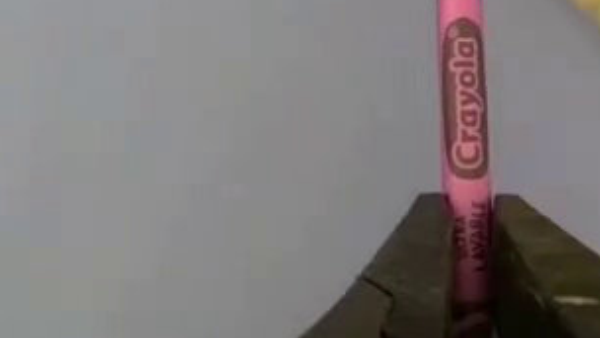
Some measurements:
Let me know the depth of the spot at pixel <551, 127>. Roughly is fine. approx. 0.17 metres
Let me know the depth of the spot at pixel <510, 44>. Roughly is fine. approx. 0.17 metres
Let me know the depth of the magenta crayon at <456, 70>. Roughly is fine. approx. 0.10 metres
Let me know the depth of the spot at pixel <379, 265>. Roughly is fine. approx. 0.08 metres
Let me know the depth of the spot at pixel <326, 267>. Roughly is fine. approx. 0.18 metres
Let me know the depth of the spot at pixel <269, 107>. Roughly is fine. approx. 0.19 metres
